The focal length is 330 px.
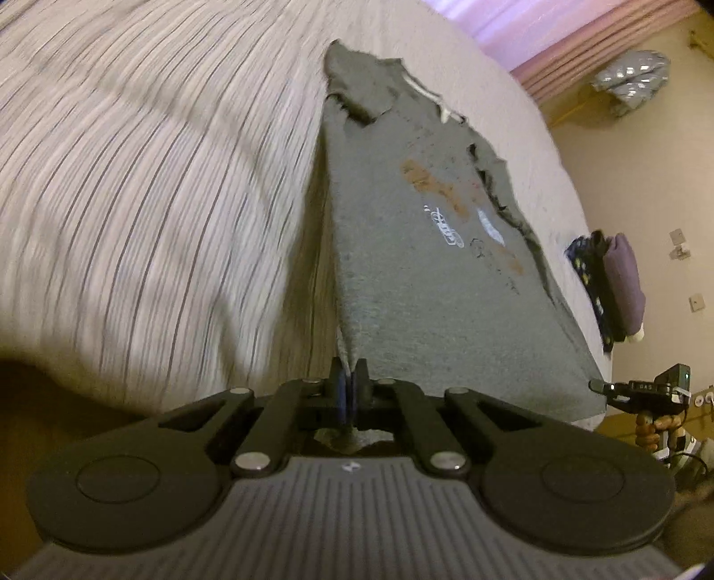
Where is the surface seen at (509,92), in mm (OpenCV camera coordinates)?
(580, -738, 1011)

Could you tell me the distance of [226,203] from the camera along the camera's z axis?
0.786 ft

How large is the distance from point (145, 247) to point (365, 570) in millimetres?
217

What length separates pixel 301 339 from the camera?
0.250 meters

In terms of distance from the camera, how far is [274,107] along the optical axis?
0.305 meters

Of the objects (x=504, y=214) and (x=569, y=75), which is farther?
(x=569, y=75)

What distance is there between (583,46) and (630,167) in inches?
30.63

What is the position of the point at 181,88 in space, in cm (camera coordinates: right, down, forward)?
(-16.1, -18.5, 23.9)

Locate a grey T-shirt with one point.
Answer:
[415, 268]

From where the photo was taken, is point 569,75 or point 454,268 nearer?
point 454,268

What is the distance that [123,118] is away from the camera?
0.198 m

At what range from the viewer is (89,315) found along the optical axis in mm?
156

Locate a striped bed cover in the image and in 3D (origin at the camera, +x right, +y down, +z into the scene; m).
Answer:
[134, 201], at (-0.152, -0.060, 0.188)

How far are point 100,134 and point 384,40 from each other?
581 mm

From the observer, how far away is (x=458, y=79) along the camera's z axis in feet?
2.280

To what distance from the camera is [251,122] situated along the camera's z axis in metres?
0.280

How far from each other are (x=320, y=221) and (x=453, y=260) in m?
0.156

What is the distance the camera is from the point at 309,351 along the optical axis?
0.824ft
